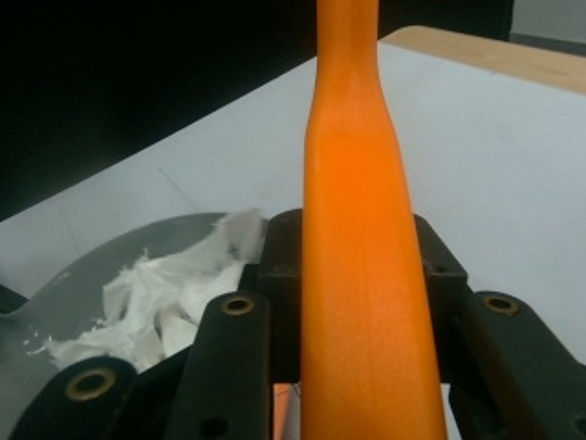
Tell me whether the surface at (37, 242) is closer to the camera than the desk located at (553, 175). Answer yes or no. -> no
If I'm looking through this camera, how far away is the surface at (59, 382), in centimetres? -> 5.9 cm
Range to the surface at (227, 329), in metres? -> 0.067 m
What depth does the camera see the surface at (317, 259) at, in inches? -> 3.1 in
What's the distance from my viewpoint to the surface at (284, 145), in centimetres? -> 35.6 cm
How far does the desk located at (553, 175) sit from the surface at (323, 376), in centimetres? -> 27.3 cm
